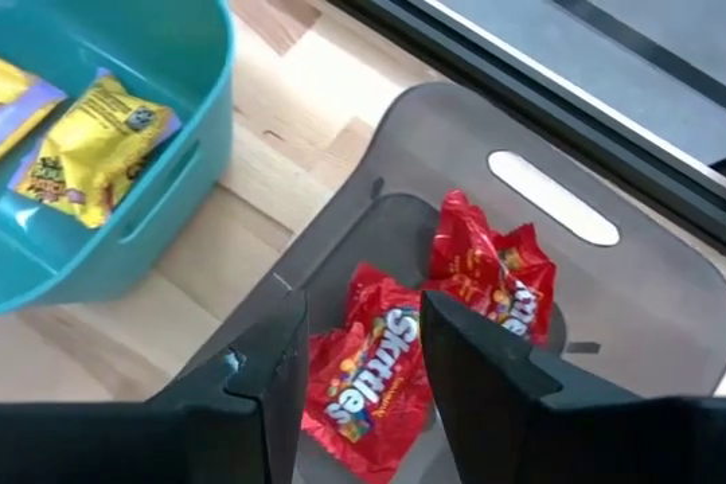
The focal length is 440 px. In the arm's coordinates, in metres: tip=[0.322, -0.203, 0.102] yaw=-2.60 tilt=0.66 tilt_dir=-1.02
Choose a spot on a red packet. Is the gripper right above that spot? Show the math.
Red packet: pixel (370, 369)
Where the gripper would land: (357, 341)
Error right in the picture: about 0.005 m
Error up in the picture: about -0.013 m
Picture right, in the arm's axes = (cos(yaw), sin(yaw)) = (cos(-2.60), sin(-2.60)) = (-0.857, -0.516)
Picture up, in the arm's axes = (-sin(yaw), cos(yaw)) = (0.516, -0.857)
Move = error right * picture right + error up * picture up = 0.005 * (-0.857, -0.516) + (-0.013) * (0.516, -0.857) = (-0.011, 0.009) m
Target = tip + move = (0.322, -0.203) + (-0.011, 0.009) = (0.311, -0.194) m
Length of the move = sqrt((-0.011)^2 + 0.009^2) = 0.014 m
Lined up (within 0.02 m)? 0.014 < 0.02, so yes
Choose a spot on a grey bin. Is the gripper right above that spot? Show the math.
Grey bin: pixel (659, 289)
Where the gripper would land: (357, 341)
Error right in the picture: about 0.119 m
Error up in the picture: about 0.017 m
Picture right, in the arm's axes = (cos(yaw), sin(yaw)) = (cos(-2.60), sin(-2.60)) = (-0.857, -0.516)
Picture up, in the arm's axes = (-sin(yaw), cos(yaw)) = (0.516, -0.857)
Move = error right * picture right + error up * picture up = 0.119 * (-0.857, -0.516) + 0.017 * (0.516, -0.857) = (-0.093, -0.076) m
Target = tip + move = (0.322, -0.203) + (-0.093, -0.076) = (0.229, -0.279) m
Length of the move = sqrt((-0.093)^2 + (-0.076)^2) = 0.120 m
Lined up (within 0.02 m)? 0.120 >= 0.02, so no
